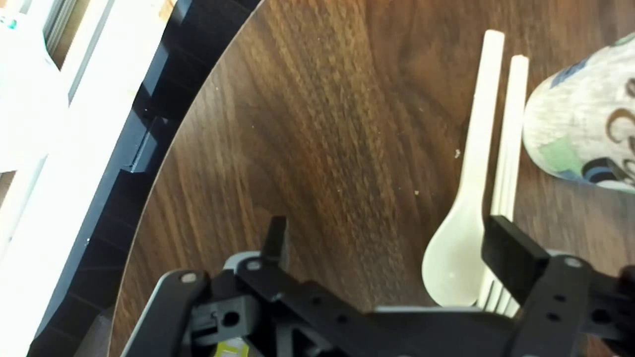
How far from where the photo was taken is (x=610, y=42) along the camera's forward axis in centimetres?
19.4

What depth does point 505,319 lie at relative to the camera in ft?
0.306

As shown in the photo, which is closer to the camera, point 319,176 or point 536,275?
point 536,275

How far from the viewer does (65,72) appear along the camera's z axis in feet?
1.212

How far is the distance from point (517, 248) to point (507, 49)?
4.42 inches

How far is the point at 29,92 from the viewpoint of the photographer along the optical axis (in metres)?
0.335

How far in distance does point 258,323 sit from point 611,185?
15.4cm

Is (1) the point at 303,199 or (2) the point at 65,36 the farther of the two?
(2) the point at 65,36

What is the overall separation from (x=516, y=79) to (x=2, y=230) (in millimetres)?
486

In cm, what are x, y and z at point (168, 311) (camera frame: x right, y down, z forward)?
(-3.8, 3.3, 9.2)

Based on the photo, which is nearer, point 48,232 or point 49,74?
point 49,74

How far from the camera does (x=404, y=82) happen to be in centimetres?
18.7

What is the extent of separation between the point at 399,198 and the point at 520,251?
6.9 centimetres

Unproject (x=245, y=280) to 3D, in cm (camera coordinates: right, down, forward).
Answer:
(-2.2, 2.9, 10.8)

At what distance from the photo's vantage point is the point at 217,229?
0.187 m

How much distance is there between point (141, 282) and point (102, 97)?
0.948ft

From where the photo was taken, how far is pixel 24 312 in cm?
41.2

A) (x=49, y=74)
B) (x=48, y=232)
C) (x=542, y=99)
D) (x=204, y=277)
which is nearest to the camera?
(x=204, y=277)

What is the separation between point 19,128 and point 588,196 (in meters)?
0.450

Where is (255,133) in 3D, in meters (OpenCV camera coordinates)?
(-0.033, -0.024, 0.184)

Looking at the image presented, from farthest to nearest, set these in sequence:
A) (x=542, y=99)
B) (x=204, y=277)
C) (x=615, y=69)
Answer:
(x=542, y=99), (x=615, y=69), (x=204, y=277)

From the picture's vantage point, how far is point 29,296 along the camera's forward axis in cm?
41.0

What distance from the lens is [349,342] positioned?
0.075 m
